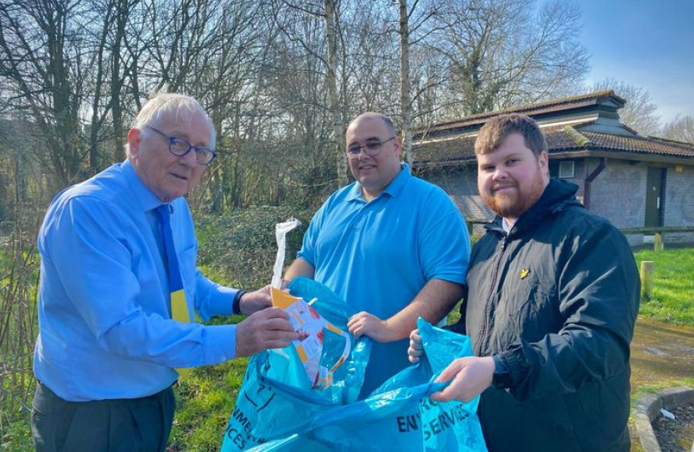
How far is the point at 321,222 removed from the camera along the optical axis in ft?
8.93

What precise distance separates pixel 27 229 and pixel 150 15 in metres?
9.62

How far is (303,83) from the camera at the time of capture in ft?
38.6

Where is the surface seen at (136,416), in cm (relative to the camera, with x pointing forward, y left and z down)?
(170, 76, 69)

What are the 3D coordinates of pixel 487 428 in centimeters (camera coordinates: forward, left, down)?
(184, -55, 80)

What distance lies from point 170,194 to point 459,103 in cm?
1097

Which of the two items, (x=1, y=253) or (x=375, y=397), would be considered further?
(x=1, y=253)

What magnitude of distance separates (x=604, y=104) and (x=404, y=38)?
11.2 metres

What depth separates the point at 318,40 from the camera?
12594 mm

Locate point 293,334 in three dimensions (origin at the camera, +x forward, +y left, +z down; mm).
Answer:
(1556, 176, 359)

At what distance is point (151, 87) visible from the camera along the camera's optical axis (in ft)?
38.7

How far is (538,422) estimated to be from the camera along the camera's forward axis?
168 centimetres

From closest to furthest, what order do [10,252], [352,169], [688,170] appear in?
[352,169] → [10,252] → [688,170]

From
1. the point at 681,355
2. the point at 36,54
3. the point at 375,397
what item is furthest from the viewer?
the point at 36,54

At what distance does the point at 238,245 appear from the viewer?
845 cm

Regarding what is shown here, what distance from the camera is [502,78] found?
846 inches

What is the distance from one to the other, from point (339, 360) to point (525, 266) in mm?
824

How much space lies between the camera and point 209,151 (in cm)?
181

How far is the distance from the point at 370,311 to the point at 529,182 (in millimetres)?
944

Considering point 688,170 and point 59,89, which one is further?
point 688,170

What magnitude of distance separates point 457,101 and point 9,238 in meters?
10.1

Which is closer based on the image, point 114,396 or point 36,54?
point 114,396

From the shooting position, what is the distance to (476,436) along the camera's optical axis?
5.32 feet
